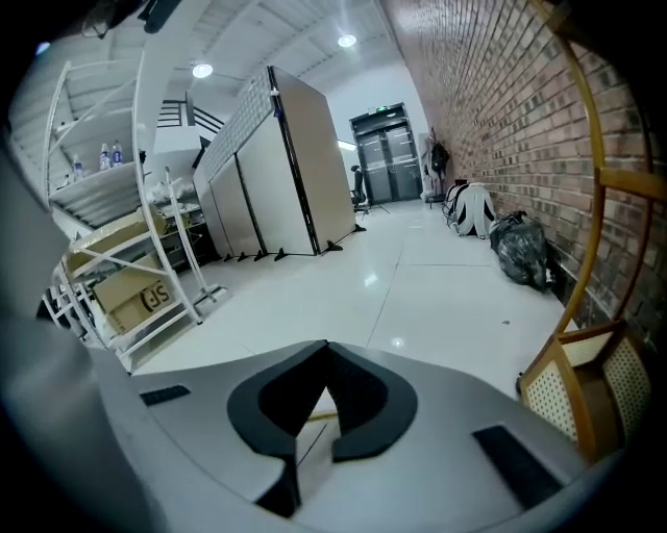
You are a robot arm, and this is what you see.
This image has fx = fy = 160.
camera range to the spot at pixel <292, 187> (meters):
1.17
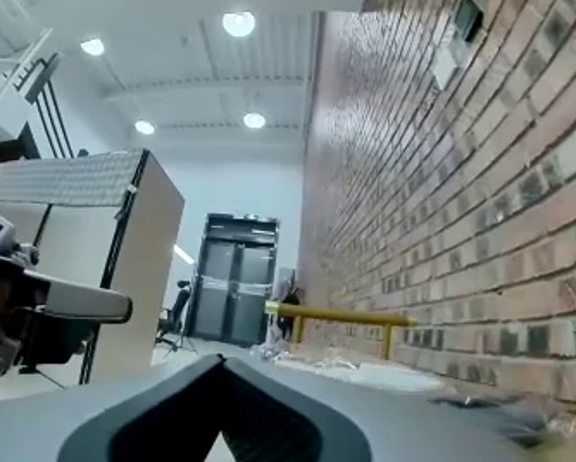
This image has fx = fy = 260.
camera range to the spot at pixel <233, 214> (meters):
6.75
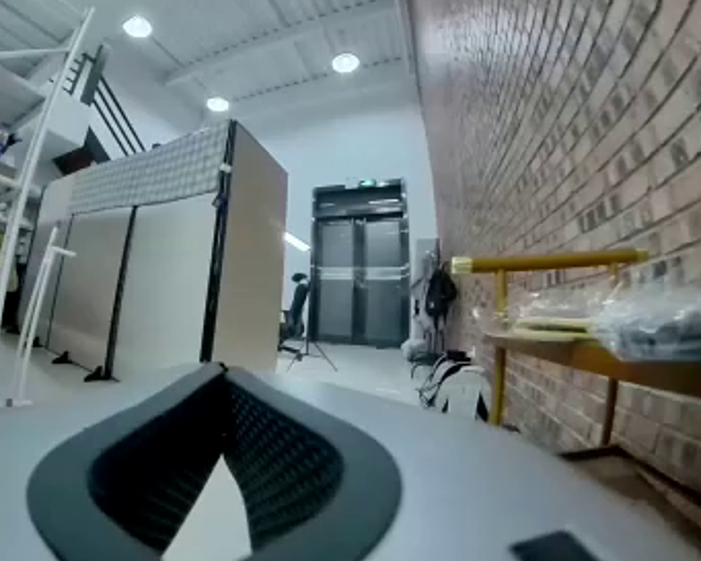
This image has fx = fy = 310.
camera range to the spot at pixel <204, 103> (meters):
6.59
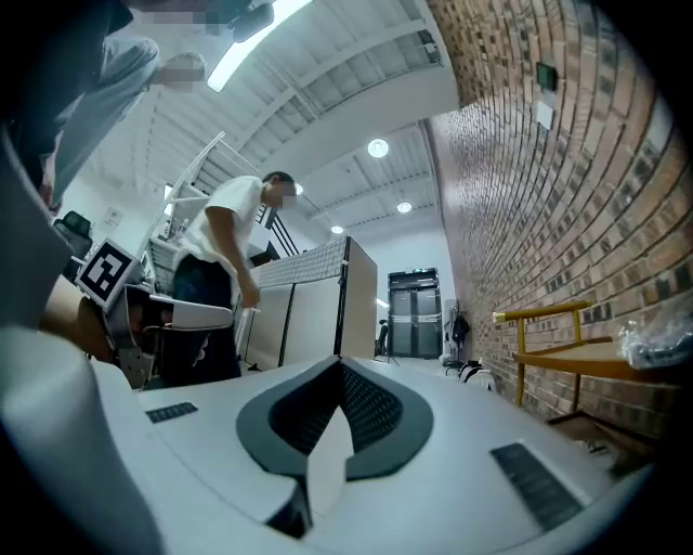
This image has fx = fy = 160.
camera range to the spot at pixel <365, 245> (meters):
7.75
